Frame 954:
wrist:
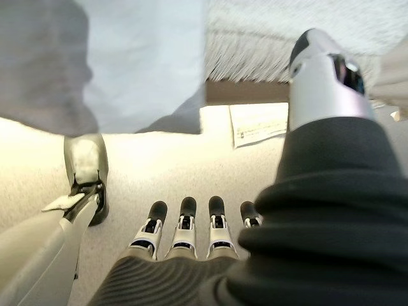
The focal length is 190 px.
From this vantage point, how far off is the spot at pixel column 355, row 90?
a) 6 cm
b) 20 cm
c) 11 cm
a
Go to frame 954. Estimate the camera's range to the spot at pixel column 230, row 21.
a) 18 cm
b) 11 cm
a
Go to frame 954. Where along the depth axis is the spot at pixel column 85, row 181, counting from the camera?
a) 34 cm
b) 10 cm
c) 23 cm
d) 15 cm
a
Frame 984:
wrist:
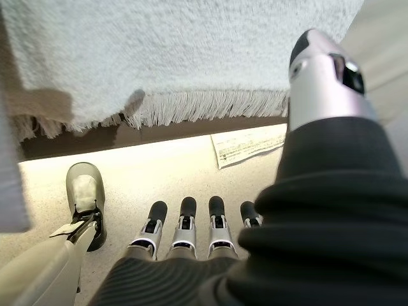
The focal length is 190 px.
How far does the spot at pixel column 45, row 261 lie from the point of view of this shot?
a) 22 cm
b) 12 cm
a
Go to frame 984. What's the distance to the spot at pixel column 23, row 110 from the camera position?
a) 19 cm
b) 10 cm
a
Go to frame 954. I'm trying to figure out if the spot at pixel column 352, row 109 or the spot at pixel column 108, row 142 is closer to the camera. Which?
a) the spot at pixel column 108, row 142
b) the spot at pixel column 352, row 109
b
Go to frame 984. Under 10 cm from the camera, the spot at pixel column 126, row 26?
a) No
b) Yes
a
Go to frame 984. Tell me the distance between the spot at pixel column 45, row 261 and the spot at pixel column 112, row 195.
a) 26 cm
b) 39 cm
a
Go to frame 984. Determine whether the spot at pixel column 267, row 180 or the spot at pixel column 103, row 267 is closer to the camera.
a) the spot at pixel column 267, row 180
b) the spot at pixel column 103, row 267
b
